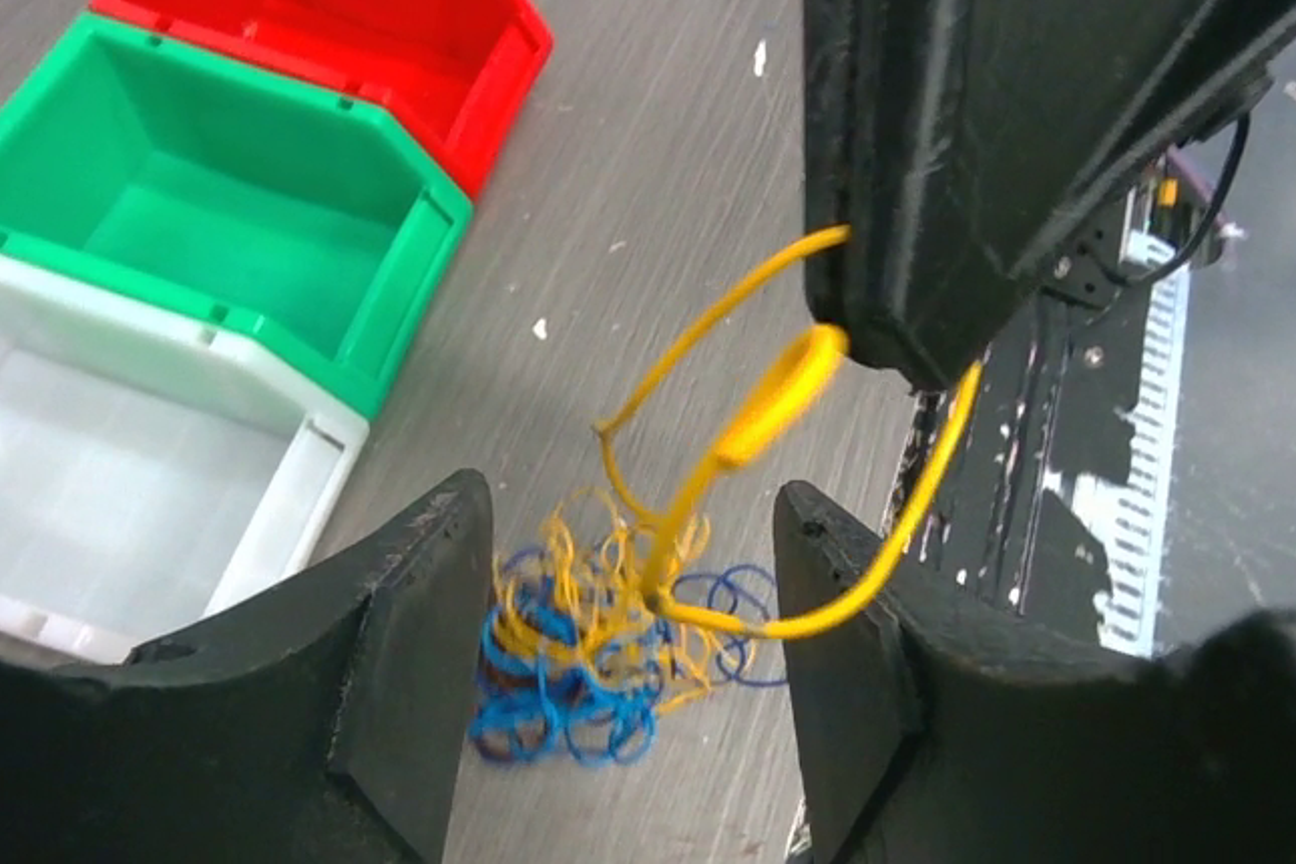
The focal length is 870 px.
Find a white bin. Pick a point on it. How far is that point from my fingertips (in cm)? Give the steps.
Where the fingertips would meet: pixel (627, 491), depth ≈ 14.9 cm
White bin: pixel (71, 463), depth ≈ 37.1 cm
Forward = object depth - fingertip depth = 37.1 - 14.9 = 22.2 cm
Right of the fingertips ≈ -24.4 cm
Down from the fingertips ≈ 1.5 cm
Total distance = √(forward² + right² + down²) = √(22.2² + (-24.4)² + 1.5²) = 33.0 cm
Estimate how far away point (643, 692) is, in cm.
36.7
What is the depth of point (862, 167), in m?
0.076
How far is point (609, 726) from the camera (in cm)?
36.1
